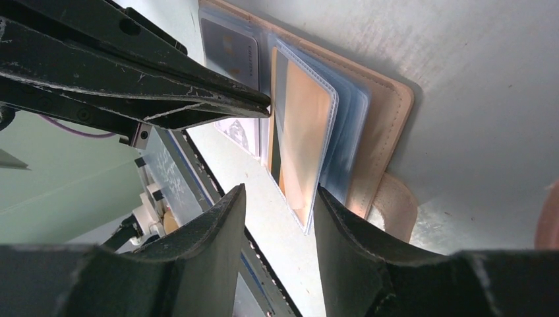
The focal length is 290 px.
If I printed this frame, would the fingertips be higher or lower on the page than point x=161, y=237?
Higher

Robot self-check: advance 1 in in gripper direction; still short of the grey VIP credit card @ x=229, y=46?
Yes

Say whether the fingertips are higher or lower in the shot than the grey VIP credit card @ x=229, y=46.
Lower

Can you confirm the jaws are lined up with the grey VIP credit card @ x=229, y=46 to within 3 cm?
No

